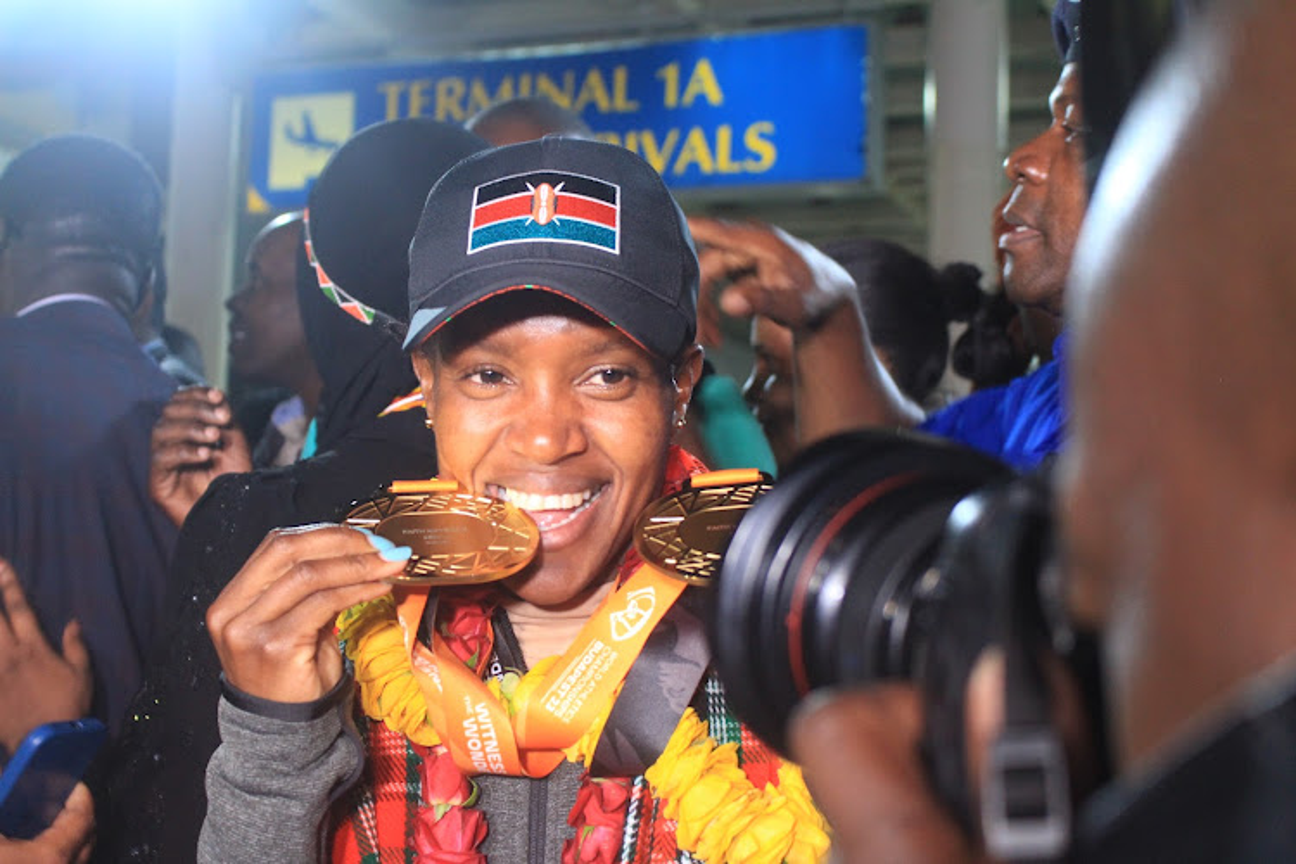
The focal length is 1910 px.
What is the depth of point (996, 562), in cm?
57.9
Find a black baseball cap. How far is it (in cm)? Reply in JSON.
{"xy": [557, 241], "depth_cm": 106.8}
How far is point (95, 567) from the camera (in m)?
1.451
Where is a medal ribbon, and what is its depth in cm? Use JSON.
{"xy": [550, 698], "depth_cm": 103.1}
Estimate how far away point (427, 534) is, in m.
1.012
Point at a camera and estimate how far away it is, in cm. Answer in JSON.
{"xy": [904, 610], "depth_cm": 67.4}
